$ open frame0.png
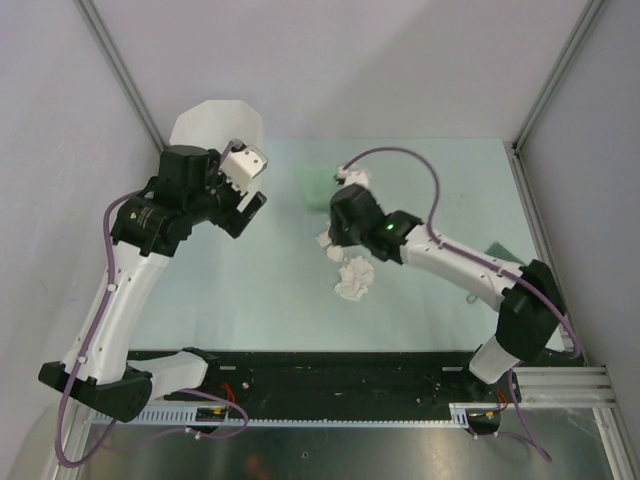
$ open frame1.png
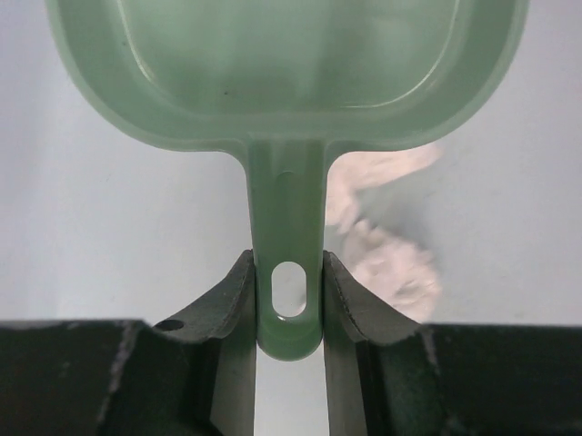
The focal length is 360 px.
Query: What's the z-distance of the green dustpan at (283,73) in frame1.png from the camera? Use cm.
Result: Approximately 13 cm.
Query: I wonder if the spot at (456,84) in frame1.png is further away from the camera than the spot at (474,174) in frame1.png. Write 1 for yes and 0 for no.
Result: 0
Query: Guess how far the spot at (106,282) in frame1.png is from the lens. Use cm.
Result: Approximately 36 cm.
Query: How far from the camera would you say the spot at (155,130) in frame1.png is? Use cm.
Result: Approximately 12 cm.
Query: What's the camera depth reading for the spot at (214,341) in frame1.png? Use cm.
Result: Approximately 6 cm.
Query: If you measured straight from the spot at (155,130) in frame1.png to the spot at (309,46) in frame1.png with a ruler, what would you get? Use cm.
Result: Approximately 6 cm.
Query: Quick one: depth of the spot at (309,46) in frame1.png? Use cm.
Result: Approximately 13 cm.
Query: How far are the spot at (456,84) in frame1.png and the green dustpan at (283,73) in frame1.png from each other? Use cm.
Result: Approximately 6 cm.
